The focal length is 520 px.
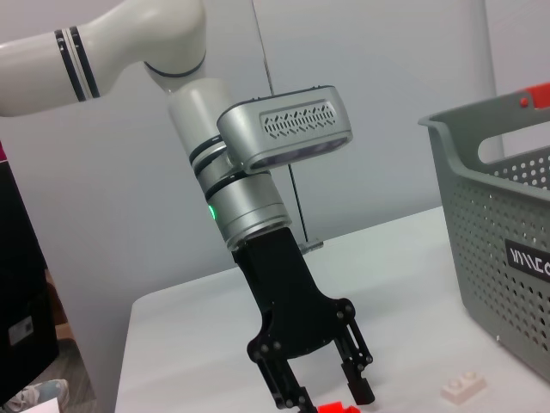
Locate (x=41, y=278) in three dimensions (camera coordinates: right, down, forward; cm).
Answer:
(-39.4, 11.6, 87.1)

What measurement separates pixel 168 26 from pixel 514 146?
60.4 cm

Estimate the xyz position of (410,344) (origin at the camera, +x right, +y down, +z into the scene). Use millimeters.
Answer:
(122, 128, 490)

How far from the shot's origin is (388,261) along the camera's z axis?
2.250 ft

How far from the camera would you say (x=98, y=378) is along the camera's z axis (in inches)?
32.55

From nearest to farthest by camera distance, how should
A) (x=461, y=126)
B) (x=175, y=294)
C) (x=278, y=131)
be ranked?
(x=278, y=131), (x=461, y=126), (x=175, y=294)

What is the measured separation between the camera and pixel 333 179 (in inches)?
33.41

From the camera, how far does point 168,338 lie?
630mm

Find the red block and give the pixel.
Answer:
(337, 406)

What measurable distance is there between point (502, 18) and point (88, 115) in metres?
0.608

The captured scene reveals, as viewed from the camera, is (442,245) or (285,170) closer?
(442,245)

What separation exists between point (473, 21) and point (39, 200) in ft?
2.308

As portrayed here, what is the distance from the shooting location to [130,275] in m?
0.811

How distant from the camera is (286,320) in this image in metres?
0.385

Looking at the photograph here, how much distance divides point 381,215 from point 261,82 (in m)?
0.298

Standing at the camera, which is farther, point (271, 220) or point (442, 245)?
point (442, 245)

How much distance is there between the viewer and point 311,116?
0.395 metres

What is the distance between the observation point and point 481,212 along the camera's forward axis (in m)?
0.404
